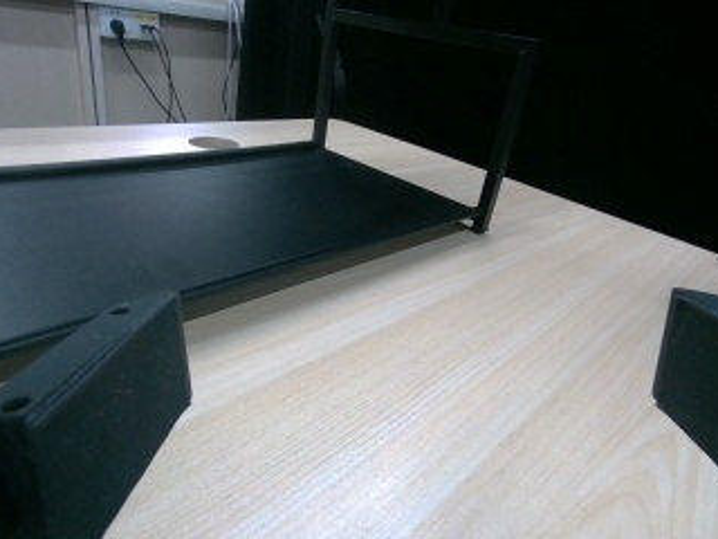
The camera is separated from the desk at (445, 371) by 0.218 metres.
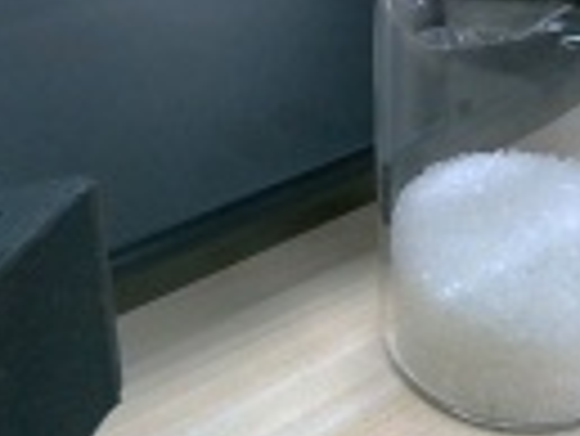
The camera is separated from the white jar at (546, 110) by 0.148 metres.
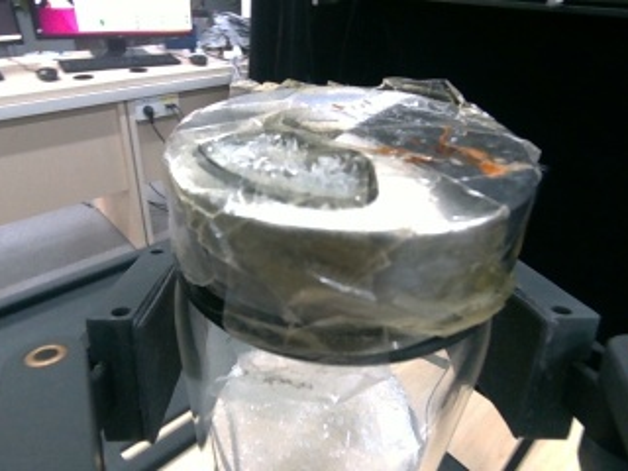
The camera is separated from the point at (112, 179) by 1.533 metres.
